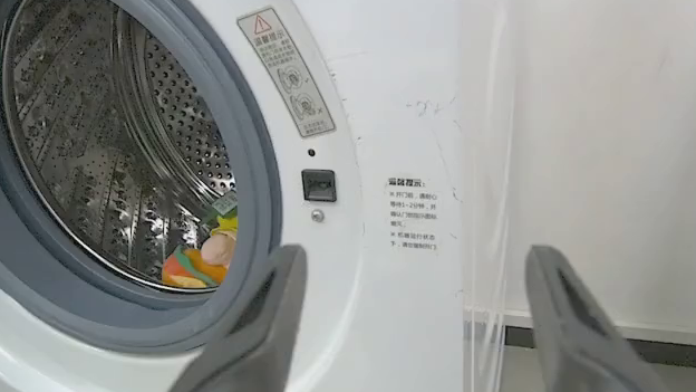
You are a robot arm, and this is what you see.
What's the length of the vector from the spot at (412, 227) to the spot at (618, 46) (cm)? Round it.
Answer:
54
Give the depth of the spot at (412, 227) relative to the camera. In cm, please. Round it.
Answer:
34
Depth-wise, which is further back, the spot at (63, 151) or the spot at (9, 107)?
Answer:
spot at (63, 151)
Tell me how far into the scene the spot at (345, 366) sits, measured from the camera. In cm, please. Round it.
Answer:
40
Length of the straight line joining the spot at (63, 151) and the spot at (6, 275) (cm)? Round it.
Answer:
23
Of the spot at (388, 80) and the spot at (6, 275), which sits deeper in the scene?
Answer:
spot at (6, 275)
